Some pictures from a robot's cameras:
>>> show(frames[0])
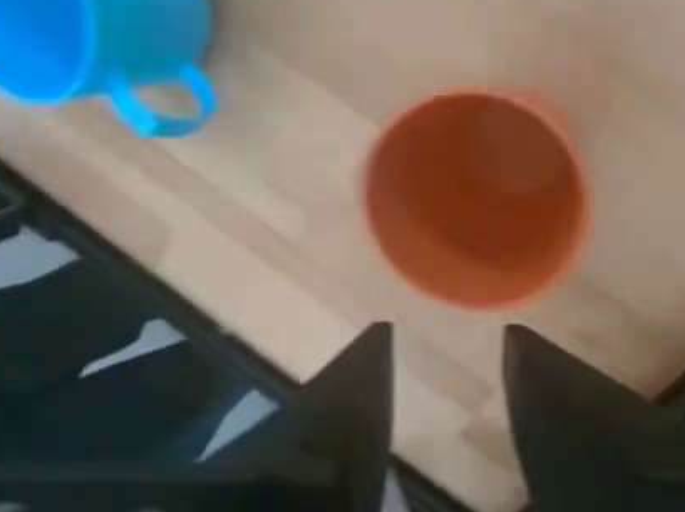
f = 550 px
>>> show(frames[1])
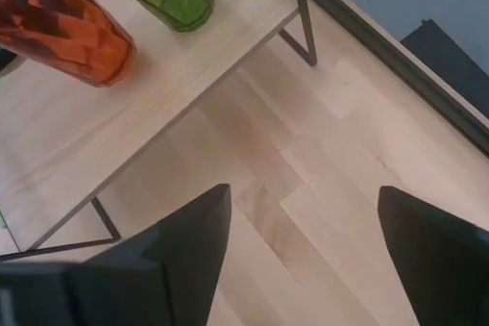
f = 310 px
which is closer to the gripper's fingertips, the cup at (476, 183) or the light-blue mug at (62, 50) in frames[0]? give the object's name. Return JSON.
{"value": "cup"}

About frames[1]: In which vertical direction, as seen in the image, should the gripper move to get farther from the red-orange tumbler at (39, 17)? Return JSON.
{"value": "down"}

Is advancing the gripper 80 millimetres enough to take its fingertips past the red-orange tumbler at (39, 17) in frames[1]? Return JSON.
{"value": false}

